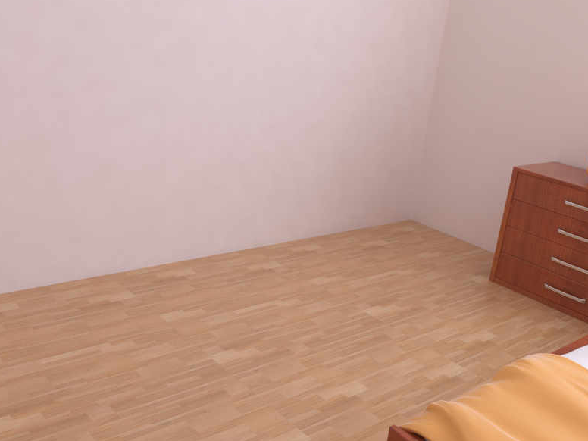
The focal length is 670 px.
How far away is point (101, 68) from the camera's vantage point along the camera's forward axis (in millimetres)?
2732

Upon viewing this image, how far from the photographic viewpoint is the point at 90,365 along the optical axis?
2333mm

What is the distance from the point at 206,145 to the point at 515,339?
165cm

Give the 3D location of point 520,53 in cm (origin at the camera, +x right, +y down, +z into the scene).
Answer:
(126, -92, 368)

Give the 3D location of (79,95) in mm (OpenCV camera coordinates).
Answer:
(-864, -505, 2708)

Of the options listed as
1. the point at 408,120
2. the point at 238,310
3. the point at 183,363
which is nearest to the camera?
the point at 183,363

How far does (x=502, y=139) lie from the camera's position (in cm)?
383

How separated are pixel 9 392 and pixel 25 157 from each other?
95 centimetres

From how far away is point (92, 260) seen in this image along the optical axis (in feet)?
9.78

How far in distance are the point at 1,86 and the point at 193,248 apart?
119 cm

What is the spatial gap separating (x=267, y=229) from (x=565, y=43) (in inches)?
72.7

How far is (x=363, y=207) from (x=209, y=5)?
162cm

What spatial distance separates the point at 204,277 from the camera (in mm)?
3145

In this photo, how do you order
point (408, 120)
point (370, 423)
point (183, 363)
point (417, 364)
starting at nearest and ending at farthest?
point (370, 423)
point (183, 363)
point (417, 364)
point (408, 120)

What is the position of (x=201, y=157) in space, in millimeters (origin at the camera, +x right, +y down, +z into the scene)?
(-436, -300, 3186)

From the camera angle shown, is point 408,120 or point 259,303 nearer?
point 259,303

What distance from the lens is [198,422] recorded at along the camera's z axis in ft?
6.88

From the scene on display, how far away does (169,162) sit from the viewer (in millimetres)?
3081

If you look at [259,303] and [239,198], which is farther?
[239,198]

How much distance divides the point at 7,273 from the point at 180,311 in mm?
715

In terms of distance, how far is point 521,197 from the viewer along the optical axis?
333 cm

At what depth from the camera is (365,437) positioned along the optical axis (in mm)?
2120

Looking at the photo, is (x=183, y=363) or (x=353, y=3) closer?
(x=183, y=363)
